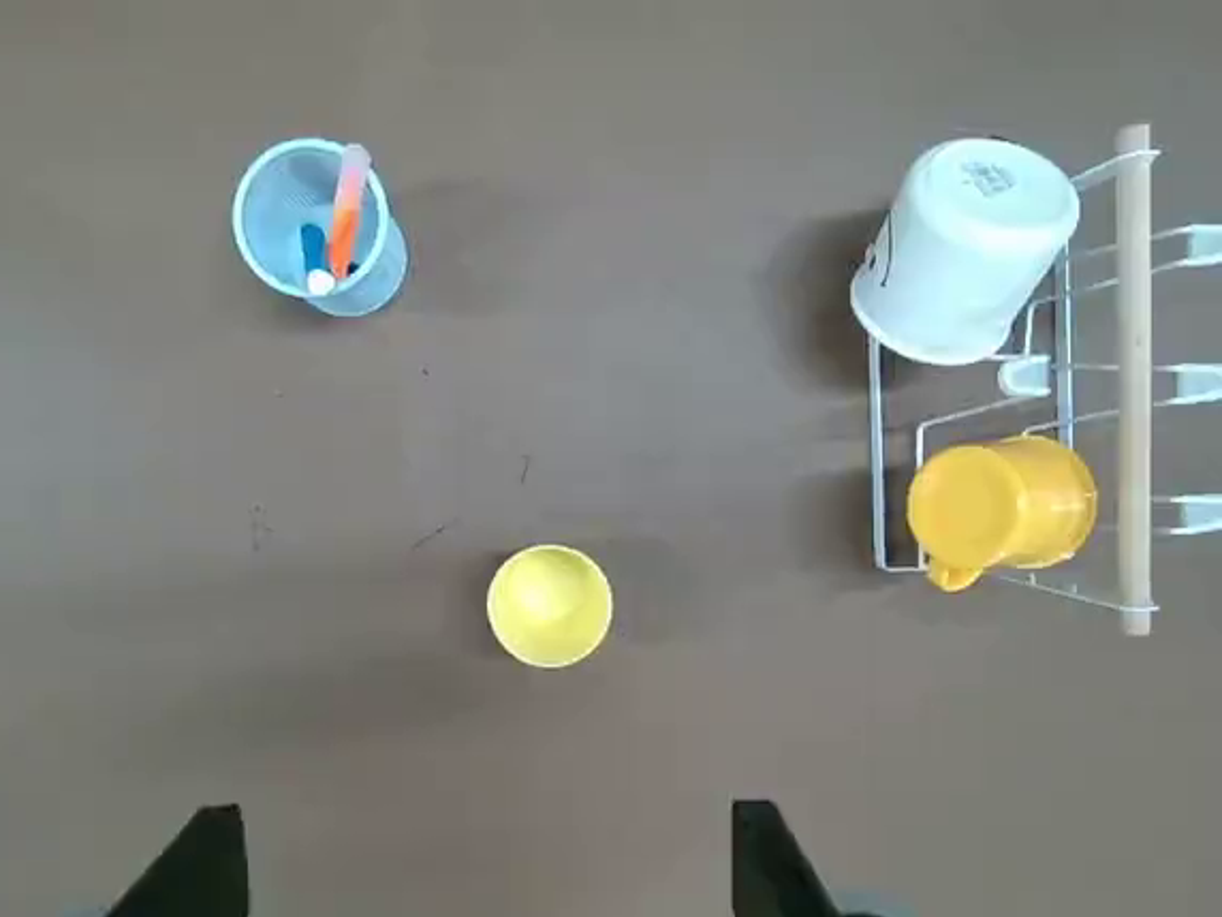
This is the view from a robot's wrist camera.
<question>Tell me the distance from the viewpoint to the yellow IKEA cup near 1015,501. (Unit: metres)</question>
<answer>Approx. 0.418 metres.</answer>
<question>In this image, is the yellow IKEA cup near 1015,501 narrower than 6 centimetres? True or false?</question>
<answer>False.</answer>
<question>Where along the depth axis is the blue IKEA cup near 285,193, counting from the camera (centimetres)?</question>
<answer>Approx. 50.5 centimetres.</answer>
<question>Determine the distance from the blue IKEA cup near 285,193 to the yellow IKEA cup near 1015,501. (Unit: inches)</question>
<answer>Approx. 17.7 inches.</answer>
